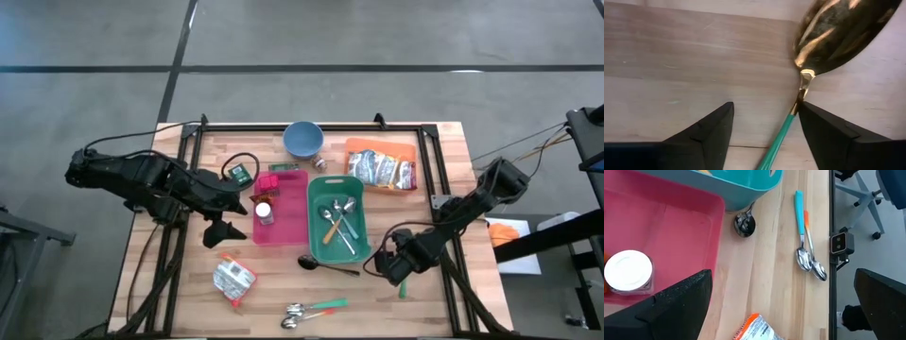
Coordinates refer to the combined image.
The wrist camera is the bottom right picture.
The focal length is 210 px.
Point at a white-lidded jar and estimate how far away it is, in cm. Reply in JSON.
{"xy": [628, 271], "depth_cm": 21.8}
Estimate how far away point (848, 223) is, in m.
1.749
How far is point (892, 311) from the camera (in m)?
0.080
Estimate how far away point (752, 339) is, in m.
0.327
